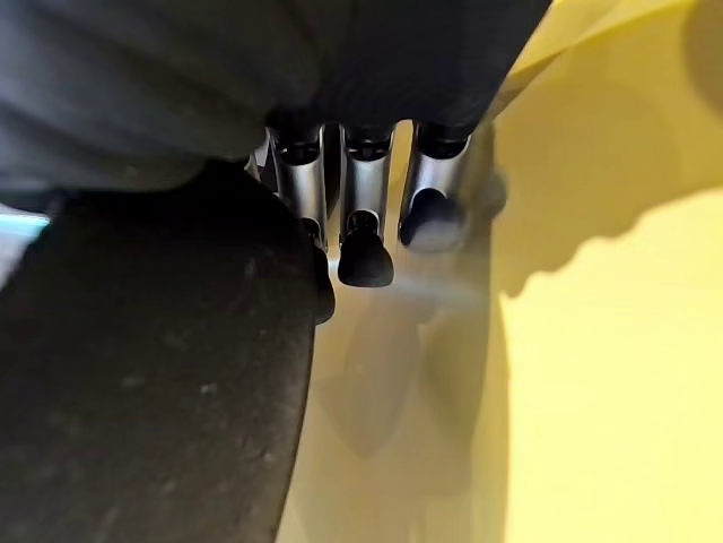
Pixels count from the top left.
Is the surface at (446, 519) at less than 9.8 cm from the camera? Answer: No.
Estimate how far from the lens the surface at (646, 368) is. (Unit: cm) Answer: I'd estimate 9.2 cm.
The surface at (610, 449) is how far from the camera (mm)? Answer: 95 mm, roughly.
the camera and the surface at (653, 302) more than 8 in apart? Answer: No.
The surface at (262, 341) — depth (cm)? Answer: Roughly 5.9 cm from the viewpoint.
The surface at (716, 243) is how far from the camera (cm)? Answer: The camera is 8.4 cm from the surface at (716, 243).
